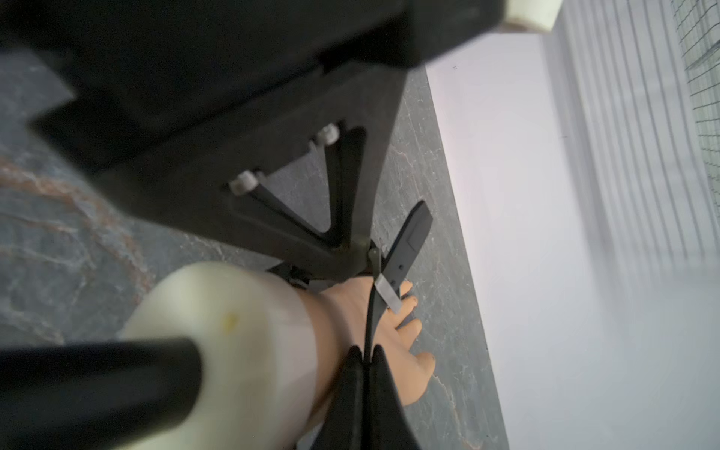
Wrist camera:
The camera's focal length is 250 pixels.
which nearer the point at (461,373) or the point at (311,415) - the point at (311,415)
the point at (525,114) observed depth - 37.9cm
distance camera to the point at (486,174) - 41.7cm
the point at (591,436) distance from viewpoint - 37.4cm
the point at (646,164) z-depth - 31.2cm
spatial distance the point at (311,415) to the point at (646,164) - 45.3cm
